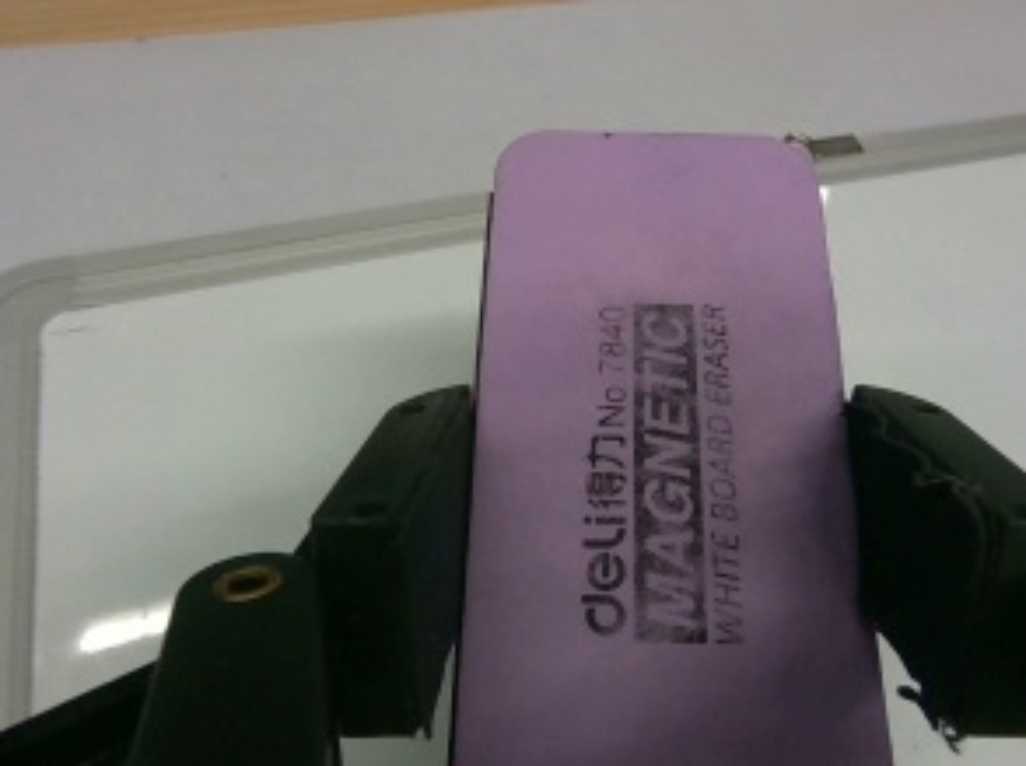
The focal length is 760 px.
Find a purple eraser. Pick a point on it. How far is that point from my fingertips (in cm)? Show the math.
Where the fingertips would meet: at (653, 470), depth ≈ 11.4 cm
Purple eraser: at (667, 711), depth ≈ 7.8 cm
Ahead = object depth − fingertip depth = 7.8 − 11.4 = -3.6 cm
Right of the fingertips ≈ -0.2 cm
Down from the fingertips ≈ 2.3 cm
Straight-line distance = √(ahead² + right² + down²) = √((-3.6)² + (-0.2)² + 2.3²) = 4.3 cm
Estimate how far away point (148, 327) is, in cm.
19.4
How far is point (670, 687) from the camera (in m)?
0.08
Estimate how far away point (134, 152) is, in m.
0.23
